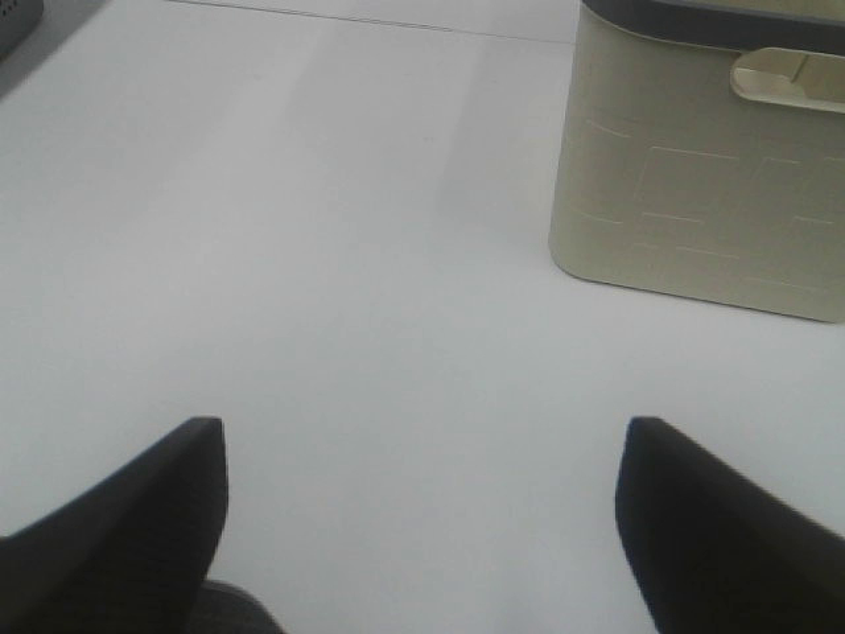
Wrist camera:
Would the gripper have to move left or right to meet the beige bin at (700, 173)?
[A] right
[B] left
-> A
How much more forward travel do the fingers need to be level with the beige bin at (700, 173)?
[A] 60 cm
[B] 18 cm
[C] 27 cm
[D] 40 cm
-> C
